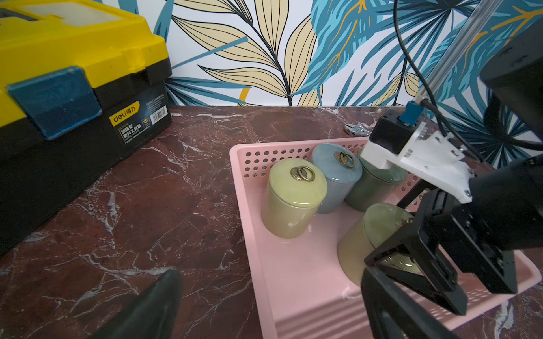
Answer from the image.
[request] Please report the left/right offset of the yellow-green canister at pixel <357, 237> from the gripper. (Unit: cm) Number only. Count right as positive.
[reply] 10.8
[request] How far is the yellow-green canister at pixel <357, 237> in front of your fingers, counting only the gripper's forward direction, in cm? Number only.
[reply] 11.3
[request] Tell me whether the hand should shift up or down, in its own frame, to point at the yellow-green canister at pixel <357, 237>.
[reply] down
